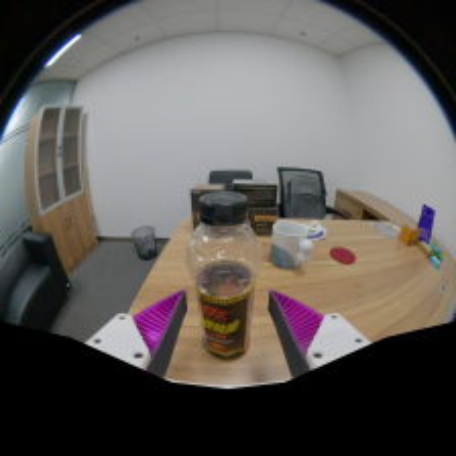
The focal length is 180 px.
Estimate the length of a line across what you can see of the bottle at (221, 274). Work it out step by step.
Real size ≈ 5.9 cm
Endpoints: (190, 274), (257, 274)
Apparent size = 257 - 190 = 67 px
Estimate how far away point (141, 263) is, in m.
1.640
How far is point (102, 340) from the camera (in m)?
0.057
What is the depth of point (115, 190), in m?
1.724
